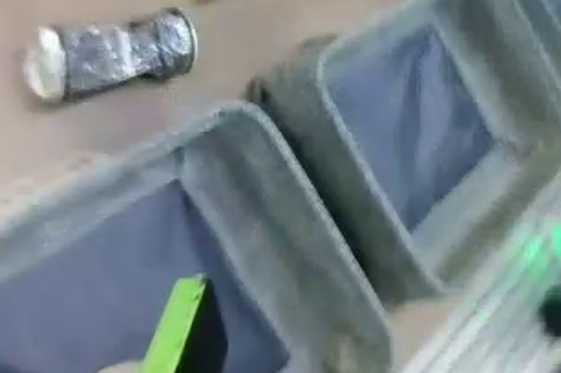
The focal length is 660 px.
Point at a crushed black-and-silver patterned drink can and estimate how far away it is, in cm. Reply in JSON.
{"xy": [72, 63], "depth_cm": 40.3}
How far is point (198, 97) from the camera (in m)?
0.508
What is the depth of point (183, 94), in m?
0.501
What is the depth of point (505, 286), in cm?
87.1
